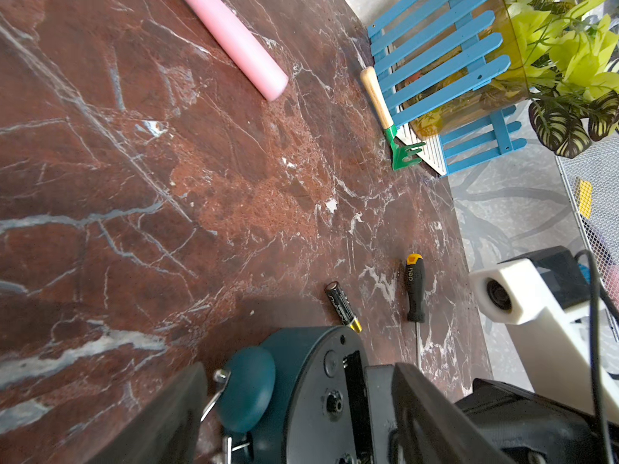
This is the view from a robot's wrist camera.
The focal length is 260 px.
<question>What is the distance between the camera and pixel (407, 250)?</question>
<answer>406 millimetres</answer>
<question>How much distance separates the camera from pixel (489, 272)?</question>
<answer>161 millimetres</answer>
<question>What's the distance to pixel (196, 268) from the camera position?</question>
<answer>152 millimetres</answer>
